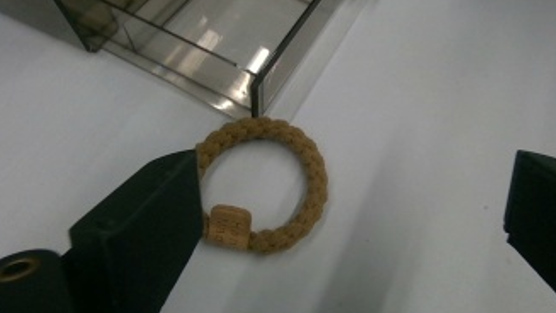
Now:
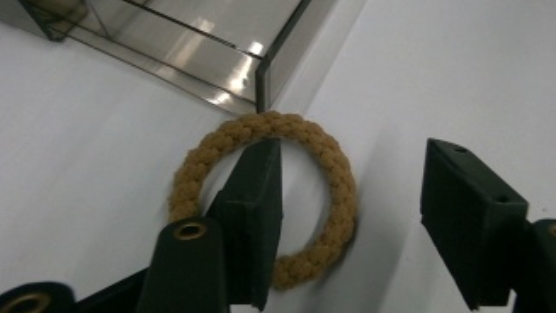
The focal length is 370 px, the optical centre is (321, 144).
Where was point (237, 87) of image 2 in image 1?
[237, 96]
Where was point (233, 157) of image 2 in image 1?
[232, 151]
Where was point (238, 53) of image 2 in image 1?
[238, 70]
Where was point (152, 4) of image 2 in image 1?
[170, 24]
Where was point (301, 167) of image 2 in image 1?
[287, 162]
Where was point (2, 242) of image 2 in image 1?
[47, 210]
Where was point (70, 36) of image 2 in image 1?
[103, 48]
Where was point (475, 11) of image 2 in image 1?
[444, 37]
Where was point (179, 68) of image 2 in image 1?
[191, 79]
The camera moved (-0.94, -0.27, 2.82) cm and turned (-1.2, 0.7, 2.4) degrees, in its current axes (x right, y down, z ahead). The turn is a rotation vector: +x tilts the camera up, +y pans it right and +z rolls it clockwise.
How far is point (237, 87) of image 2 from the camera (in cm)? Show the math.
In image 1: (237, 96)
Lens distortion: small
Corrected for the turn = (237, 96) rotated by (1.2, -0.7, -2.4) degrees = (230, 92)
Shift in x = 230 − 237 = -7 px, too small to triangulate
Depth by eye ≈ 13.0 cm
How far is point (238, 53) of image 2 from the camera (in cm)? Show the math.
In image 1: (238, 70)
Lens distortion: small
Corrected for the turn = (238, 70) rotated by (1.2, -0.7, -2.4) degrees = (230, 65)
Shift in y = 65 − 53 = 12 px
Pixels from centre = 65 − 144 = -79 px
Depth = (focal length × move down − pixels from centre × move ahead) / shift = (370 × (-0.27) − (-79) × 2.82) / 12 = (-99.9 − (-222.78)) / 12 = 122.88 / 12 = 10.2 cm
